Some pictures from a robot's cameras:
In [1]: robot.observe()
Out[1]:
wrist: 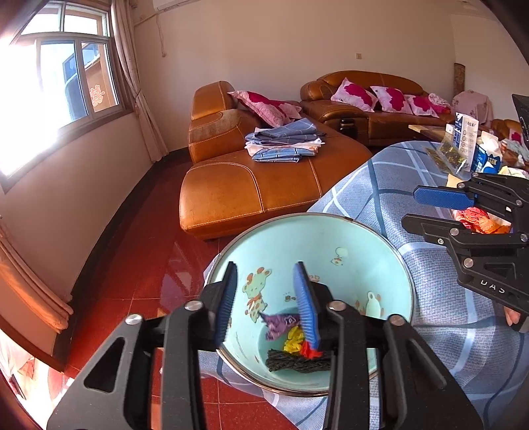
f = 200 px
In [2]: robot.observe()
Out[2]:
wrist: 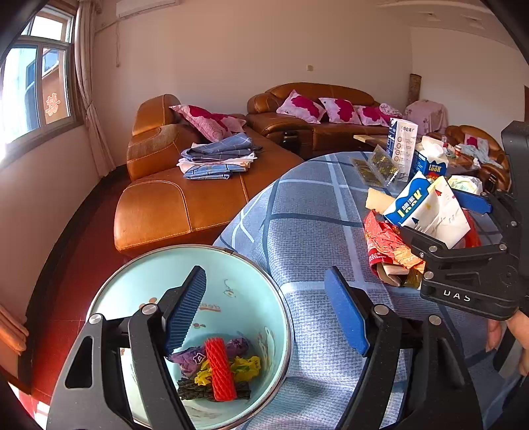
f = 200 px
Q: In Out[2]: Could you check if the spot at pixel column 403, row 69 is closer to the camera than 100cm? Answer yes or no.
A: no
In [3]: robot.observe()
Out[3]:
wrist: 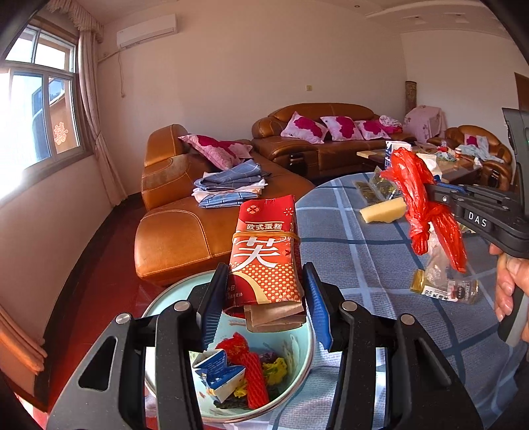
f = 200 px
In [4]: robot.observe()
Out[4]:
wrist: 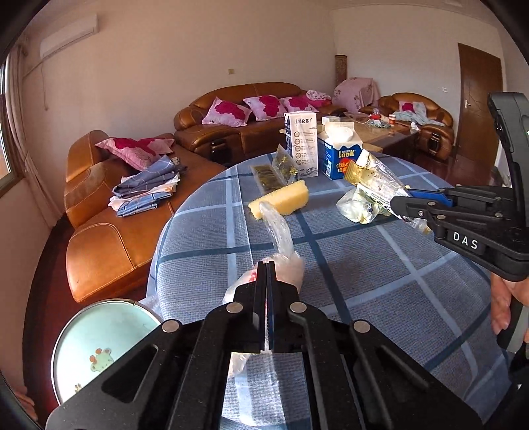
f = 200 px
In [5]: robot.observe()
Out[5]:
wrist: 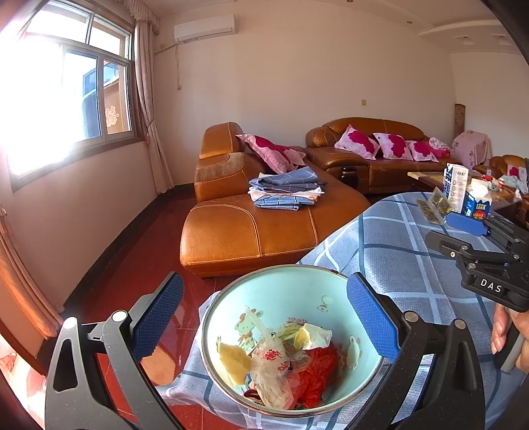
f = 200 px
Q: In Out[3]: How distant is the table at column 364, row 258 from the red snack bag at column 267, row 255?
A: roughly 20.4cm
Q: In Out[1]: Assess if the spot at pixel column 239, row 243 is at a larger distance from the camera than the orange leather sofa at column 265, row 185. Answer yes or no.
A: no
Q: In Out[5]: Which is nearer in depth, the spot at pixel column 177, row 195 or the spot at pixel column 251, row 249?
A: The spot at pixel column 251, row 249 is nearer the lens.
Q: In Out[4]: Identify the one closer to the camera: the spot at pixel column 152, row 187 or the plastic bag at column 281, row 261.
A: I'd say the plastic bag at column 281, row 261.
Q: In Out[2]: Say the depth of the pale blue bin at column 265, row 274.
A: That's 20.8cm.
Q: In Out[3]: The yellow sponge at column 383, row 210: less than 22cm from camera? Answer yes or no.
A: no
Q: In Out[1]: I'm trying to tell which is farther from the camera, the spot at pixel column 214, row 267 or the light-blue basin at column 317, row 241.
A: The farther one is the light-blue basin at column 317, row 241.
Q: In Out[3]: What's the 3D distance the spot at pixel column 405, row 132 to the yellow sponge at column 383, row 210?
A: It comes to 328.8cm.
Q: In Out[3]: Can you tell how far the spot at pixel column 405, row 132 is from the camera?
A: That's 249.6cm.
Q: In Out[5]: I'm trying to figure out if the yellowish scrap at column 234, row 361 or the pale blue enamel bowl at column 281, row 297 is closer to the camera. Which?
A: Should be the yellowish scrap.
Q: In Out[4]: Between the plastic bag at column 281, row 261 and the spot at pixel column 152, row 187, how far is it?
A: Roughly 87.1cm in a straight line.
